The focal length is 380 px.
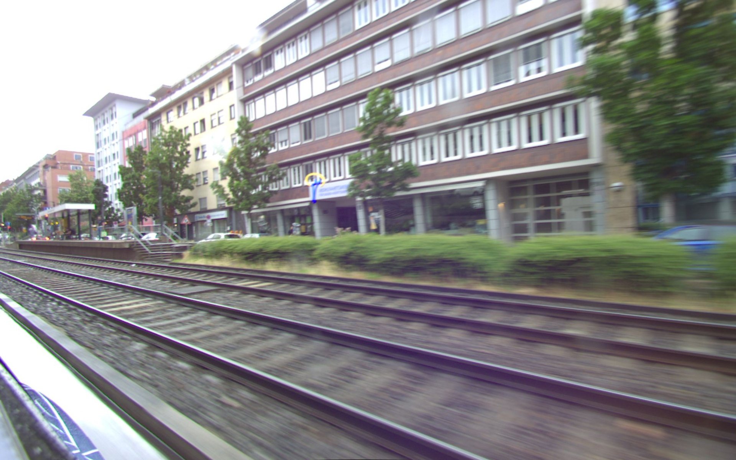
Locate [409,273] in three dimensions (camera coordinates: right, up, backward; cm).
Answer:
(119, -112, -972)

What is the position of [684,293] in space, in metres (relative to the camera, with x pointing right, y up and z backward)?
(5.38, -1.04, -6.40)

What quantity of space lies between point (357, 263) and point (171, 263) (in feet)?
34.2

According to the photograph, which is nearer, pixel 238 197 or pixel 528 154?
pixel 528 154

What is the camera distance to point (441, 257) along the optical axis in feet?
29.4

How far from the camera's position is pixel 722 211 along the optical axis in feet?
47.3

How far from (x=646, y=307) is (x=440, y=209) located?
2306 cm

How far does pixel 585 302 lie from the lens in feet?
21.8

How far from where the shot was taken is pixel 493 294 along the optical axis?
25.1 ft

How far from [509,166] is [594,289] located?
13296 mm

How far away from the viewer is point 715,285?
696 cm

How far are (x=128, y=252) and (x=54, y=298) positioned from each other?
14.7 meters

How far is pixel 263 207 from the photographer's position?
2891 cm

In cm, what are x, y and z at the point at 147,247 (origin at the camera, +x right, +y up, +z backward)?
(-1217, -104, -2170)

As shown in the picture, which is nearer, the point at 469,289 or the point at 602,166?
the point at 469,289

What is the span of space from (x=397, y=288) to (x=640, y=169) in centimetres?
1097

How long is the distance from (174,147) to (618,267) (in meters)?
41.1

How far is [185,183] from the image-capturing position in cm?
3799

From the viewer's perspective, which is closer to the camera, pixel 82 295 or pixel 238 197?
pixel 82 295

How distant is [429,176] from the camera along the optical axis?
2246 centimetres

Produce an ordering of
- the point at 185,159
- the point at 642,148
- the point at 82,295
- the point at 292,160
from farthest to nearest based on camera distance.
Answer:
the point at 185,159 > the point at 292,160 > the point at 642,148 > the point at 82,295

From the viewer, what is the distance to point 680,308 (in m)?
6.00

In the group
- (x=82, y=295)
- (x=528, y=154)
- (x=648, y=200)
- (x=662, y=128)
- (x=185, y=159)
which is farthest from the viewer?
(x=185, y=159)
